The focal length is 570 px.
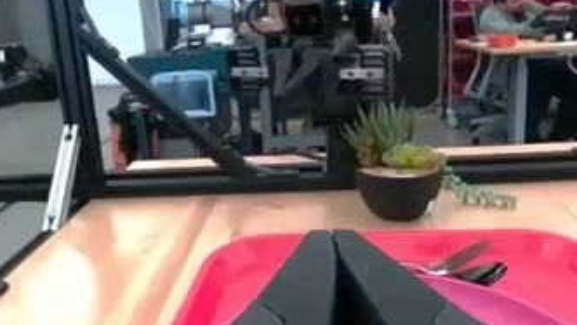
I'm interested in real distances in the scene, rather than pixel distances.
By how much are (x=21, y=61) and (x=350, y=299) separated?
817 millimetres

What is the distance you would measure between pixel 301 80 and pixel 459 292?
0.263m

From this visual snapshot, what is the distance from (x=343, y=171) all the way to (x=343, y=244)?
2.142 feet

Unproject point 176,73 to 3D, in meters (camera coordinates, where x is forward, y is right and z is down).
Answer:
(2.733, -0.551, -0.433)

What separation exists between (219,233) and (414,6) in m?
4.434

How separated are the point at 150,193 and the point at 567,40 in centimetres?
324.5

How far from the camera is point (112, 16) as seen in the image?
4944mm

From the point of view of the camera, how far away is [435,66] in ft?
15.720

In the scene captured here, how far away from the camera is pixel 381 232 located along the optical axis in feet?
1.839

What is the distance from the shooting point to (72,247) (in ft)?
2.036

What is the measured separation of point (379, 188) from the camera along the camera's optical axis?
623 mm

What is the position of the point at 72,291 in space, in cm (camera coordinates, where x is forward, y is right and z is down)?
(52.1, -20.3, 12.0)

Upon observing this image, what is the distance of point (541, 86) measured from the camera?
3600 millimetres

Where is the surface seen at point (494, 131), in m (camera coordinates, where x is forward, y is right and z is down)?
(3.814, 1.380, -0.211)

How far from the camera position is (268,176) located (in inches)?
29.70

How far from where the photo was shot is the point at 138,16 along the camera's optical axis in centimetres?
495.7

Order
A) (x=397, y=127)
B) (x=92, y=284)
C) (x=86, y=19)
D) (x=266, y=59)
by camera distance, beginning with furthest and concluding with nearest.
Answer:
(x=86, y=19) → (x=397, y=127) → (x=266, y=59) → (x=92, y=284)

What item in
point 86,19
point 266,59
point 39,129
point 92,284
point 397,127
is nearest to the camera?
point 92,284

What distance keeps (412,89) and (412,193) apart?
4347 millimetres

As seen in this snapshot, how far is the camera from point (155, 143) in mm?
2929

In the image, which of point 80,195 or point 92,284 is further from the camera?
point 80,195

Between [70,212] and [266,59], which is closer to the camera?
[266,59]

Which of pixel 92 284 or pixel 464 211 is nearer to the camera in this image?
pixel 92 284
